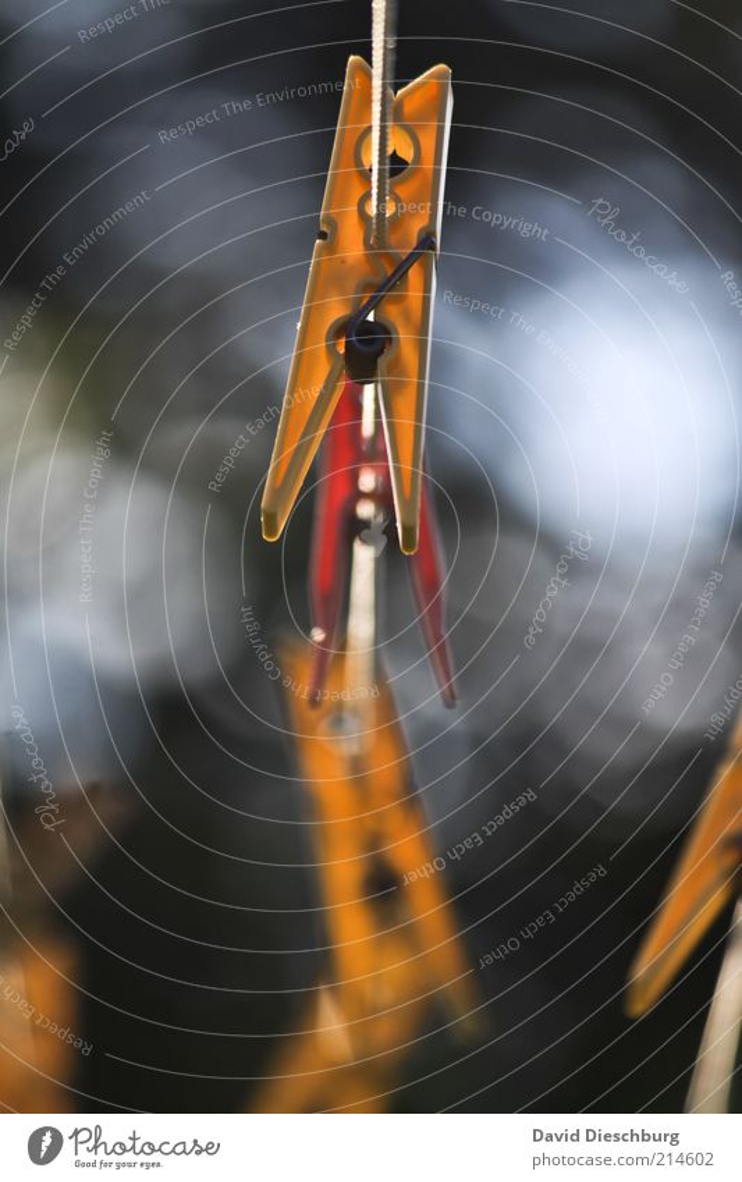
Query: Estimate the distance from the camera to the point at <700, 48>. Measure in mm. Leave out the unit.
Result: 322
Query: distance camera the yellow clothespin at <371, 290>
Measure in mm. Leave out the unit.
Result: 293
Query: Estimate how far from the lens the red clothespin at <366, 511> is. Measure in mm. Leave out the unit.
Result: 302
